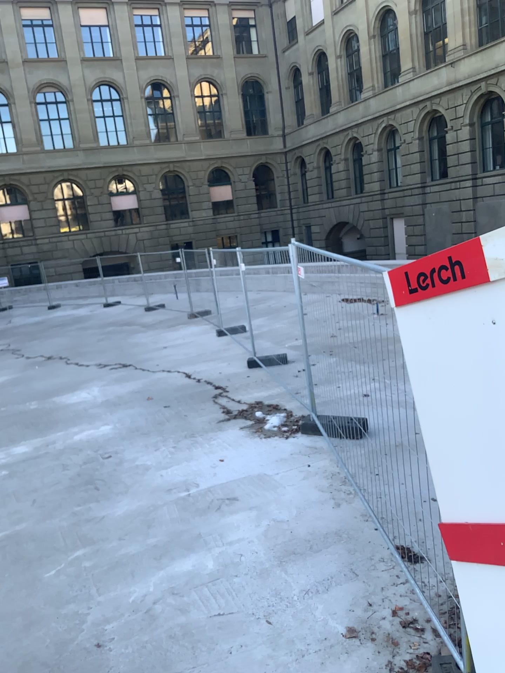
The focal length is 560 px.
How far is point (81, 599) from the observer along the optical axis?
3.62 meters

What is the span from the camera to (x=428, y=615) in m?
3.15

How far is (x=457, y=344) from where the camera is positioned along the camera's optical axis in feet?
6.49

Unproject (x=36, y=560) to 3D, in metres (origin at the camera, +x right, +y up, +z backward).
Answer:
(-1.57, -1.69, -4.11)

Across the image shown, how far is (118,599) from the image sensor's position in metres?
3.57

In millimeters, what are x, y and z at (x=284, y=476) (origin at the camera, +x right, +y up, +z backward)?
(285, -1277, -4891)

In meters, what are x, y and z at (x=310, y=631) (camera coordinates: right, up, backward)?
(0.33, -1.70, -3.16)

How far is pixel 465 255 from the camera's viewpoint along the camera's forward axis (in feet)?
6.13

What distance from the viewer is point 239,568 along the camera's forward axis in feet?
12.3

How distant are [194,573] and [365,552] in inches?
45.5

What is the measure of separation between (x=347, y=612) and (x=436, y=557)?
77 centimetres

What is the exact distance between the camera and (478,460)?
198 centimetres

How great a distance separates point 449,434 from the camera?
6.72 feet

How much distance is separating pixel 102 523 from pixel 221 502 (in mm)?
954

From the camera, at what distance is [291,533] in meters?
4.06
